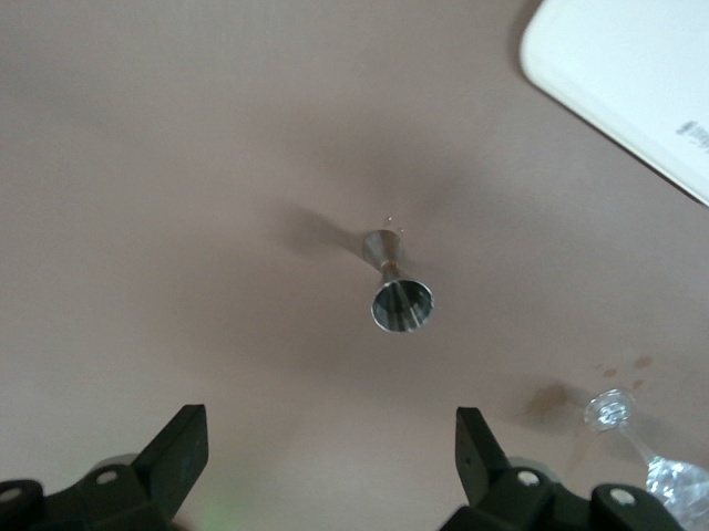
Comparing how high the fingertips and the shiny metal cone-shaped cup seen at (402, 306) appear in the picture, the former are lower.
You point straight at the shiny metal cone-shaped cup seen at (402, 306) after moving 4.5 centimeters right and 1.8 centimeters up.
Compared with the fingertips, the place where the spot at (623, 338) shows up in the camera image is higher.
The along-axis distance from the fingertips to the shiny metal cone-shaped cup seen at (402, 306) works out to 17.6 centimeters.
